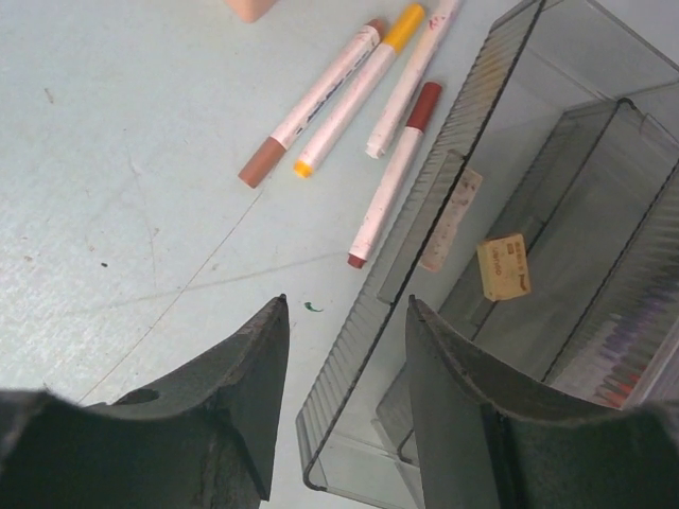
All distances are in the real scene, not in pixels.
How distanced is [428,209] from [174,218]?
15.3 cm

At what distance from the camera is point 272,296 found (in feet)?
0.939

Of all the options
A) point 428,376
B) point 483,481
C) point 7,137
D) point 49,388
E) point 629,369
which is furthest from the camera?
point 49,388

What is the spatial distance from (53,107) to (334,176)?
0.158m

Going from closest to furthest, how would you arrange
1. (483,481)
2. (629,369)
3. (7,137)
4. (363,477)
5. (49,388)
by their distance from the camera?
(483,481)
(629,369)
(363,477)
(7,137)
(49,388)

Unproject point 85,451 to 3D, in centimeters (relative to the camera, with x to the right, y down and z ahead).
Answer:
(-2.2, 1.7, 3.9)

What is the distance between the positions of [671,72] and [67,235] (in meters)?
0.326

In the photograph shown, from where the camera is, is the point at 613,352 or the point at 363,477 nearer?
the point at 613,352

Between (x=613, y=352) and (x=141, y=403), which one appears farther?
(x=613, y=352)

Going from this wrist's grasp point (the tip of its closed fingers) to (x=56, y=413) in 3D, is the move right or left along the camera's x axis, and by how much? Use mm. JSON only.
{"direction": "left", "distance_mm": 24}

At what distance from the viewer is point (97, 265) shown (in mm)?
265

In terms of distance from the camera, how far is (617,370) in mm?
189

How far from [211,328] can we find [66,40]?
177 mm

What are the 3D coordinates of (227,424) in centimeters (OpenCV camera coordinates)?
(-1.7, 2.6, 7.0)

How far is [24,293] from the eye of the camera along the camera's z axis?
0.259m

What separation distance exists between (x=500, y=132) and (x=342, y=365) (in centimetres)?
18.9

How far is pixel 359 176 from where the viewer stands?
0.285 meters

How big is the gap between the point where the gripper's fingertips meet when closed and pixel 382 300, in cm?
5.2

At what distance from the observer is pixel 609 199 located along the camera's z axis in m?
0.255

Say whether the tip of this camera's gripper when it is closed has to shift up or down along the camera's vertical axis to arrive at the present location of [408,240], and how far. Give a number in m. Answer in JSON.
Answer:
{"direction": "up", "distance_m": 0.023}

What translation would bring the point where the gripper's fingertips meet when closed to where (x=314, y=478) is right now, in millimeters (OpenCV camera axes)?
(-13, 79, 47)

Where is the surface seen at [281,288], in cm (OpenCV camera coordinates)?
(-3.6, 2.1, 28.7)

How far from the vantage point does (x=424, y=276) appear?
0.303 m

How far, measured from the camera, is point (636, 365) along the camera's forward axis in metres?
0.184

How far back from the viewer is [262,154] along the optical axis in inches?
10.41

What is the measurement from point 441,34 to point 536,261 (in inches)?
5.77
